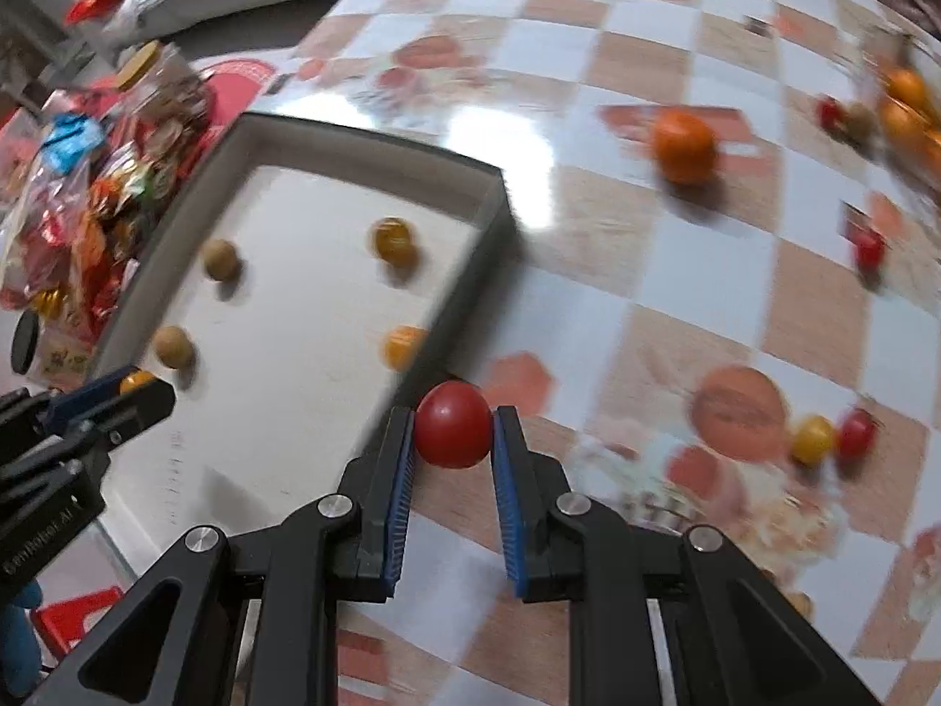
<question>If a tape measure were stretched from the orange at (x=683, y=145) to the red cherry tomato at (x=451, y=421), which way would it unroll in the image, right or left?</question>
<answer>Left</answer>
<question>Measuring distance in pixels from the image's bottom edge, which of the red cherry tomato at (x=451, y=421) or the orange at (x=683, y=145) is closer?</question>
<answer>The red cherry tomato</answer>
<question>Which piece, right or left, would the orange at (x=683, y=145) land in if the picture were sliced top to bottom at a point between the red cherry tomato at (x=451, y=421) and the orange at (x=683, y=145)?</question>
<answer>Right</answer>
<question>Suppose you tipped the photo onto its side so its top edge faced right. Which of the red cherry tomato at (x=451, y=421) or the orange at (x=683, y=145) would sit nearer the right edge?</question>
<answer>The orange</answer>
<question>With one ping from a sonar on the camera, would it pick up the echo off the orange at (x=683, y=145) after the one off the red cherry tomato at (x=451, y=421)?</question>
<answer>Yes</answer>
